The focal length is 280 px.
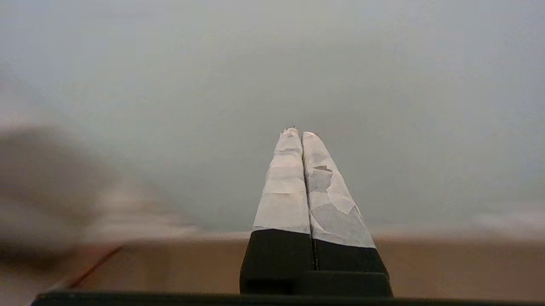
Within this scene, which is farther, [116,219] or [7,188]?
[116,219]

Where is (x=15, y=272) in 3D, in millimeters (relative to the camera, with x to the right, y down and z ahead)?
(-717, 329, 751)

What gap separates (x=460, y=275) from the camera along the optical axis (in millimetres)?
808

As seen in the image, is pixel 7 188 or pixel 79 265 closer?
pixel 7 188

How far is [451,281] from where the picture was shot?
800mm

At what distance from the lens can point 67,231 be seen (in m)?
0.822

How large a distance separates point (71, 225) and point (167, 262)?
0.308 meters

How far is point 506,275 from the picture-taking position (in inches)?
31.79

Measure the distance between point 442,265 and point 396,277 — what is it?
151 millimetres

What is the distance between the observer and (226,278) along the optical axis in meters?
0.867

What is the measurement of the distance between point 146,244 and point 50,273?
0.282 metres

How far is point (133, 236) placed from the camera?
2.973 ft

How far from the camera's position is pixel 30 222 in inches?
28.54

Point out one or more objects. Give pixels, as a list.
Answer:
- door panel (272, 63)

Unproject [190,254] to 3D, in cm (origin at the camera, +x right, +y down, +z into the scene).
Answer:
(-28.1, 33.8, 91.7)

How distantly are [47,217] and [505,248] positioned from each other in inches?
52.30

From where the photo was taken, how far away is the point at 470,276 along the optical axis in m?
0.806
